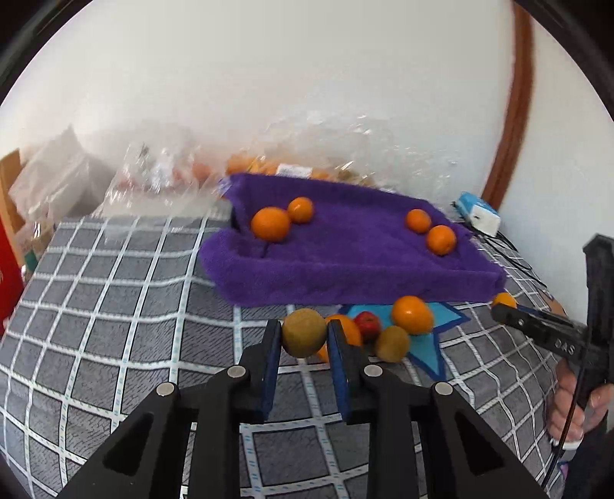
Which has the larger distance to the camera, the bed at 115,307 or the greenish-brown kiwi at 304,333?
bed
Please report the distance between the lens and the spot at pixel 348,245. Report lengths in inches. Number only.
10.5
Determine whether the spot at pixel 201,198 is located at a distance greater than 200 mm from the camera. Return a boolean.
True
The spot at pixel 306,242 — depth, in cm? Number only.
25.4
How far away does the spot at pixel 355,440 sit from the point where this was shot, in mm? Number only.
109
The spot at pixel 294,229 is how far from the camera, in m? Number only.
0.270
